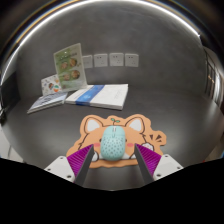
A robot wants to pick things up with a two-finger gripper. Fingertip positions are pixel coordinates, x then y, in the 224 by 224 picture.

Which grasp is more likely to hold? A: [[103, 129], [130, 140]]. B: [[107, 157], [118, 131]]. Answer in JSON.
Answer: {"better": "A", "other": "too_narrow"}

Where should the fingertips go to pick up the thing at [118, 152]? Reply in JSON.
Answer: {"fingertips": [[98, 143], [129, 144]]}

